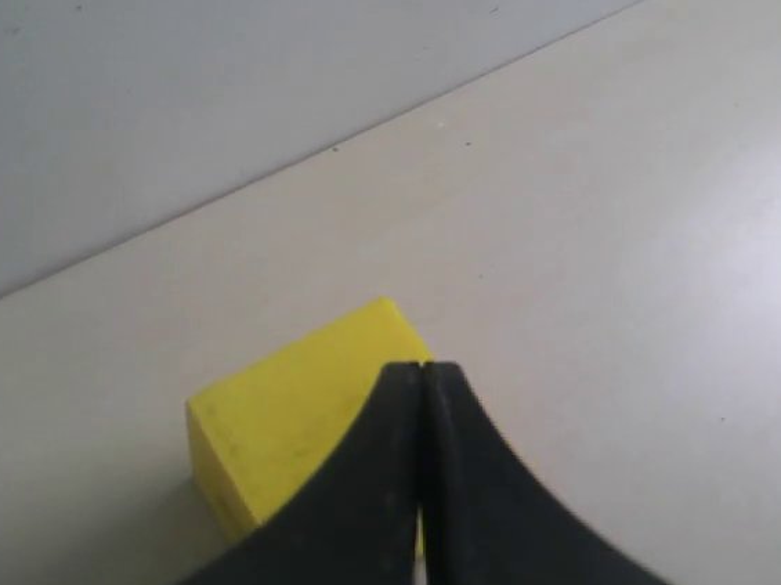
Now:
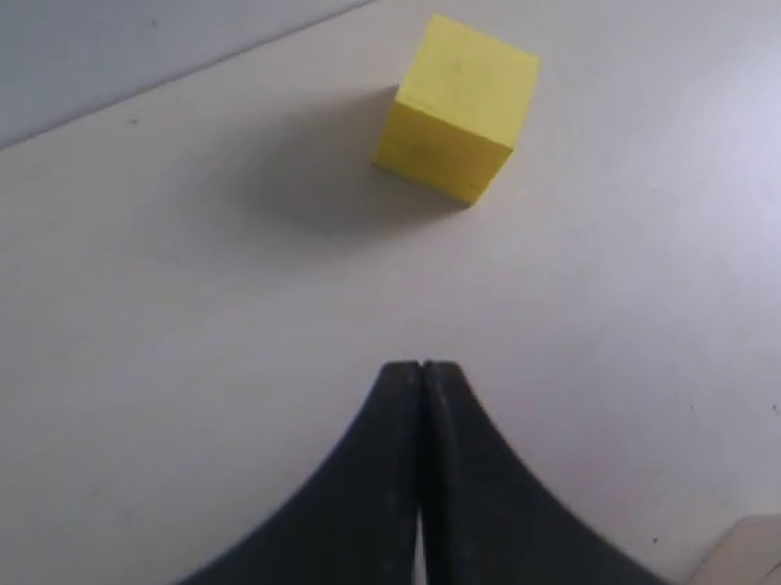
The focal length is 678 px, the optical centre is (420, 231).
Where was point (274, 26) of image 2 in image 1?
[129, 223]
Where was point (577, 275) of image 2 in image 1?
out of view
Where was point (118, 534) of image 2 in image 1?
out of view
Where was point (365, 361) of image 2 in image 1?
out of view
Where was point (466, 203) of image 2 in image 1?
hidden
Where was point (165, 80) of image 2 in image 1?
out of view
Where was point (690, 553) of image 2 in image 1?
out of view
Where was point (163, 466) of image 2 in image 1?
out of view
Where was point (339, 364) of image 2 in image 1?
out of view
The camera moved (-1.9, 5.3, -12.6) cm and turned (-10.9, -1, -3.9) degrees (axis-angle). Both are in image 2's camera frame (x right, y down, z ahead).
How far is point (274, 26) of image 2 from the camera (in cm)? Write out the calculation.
Match in image 1: (129, 223)
Lens distortion: small
Corrected for the turn = (129, 223) rotated by (10.9, 1, 3.9) degrees = (142, 73)
Disparity in x = 142 − 274 = -132 px
Pixels from centre = 142 − 420 = -278 px
Depth = (focal length × move right − pixels from centre × move ahead) ÷ disparity = (678 × (-1.9) − (-278) × (-12.6)) ÷ (-132) = (-1288.2 − 3502.8) ÷ (-132) = -4791 ÷ (-132) = 36.3 cm
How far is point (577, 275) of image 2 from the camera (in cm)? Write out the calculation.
Match in image 1: out of view, so can't triangulate
Estimated depth ≈ 36.2 cm
